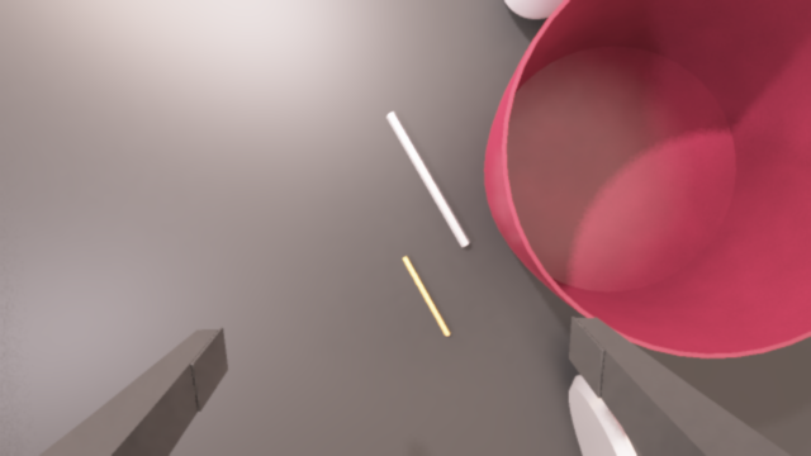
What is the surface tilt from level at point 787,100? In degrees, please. 86°
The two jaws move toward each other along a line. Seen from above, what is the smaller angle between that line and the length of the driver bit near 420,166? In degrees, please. 61°
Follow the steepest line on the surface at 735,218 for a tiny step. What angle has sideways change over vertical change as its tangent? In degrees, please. 6°
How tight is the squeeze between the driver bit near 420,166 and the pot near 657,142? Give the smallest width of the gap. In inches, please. 0.6 in
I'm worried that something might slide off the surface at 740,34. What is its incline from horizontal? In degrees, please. 86°
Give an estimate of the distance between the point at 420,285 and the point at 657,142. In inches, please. 5.3 in
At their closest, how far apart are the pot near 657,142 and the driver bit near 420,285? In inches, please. 1.8 in
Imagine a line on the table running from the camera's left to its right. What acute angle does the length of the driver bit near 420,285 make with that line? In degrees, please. 61°
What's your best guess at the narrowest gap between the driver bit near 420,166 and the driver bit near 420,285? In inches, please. 1.0 in
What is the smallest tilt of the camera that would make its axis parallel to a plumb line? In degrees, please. 3°
